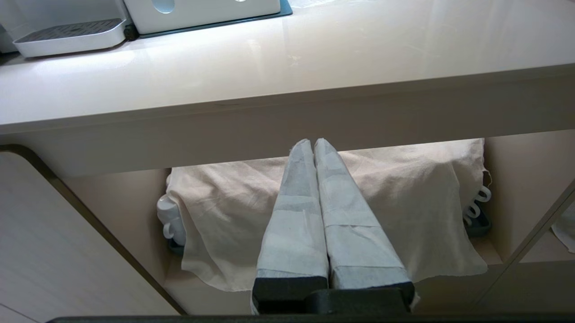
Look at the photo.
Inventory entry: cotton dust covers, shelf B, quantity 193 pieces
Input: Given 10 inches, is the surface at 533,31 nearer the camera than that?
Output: No.
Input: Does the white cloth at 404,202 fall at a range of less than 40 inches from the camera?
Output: Yes.
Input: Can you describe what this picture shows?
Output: A gripper with two white-wrapped fingers points toward a pale cloth draped in an open compartment beneath a glossy light-coloured counter.
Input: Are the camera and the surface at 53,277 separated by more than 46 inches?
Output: No.
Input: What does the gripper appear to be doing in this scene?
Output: It seems to be reaching toward a cloth-covered compartment under a counter, perhaps to handle the cloth.
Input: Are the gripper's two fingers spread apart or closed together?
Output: The two fingers are closed together, with their tips nearly touching.
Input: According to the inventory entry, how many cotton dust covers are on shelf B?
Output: The entry lists 193 pieces.
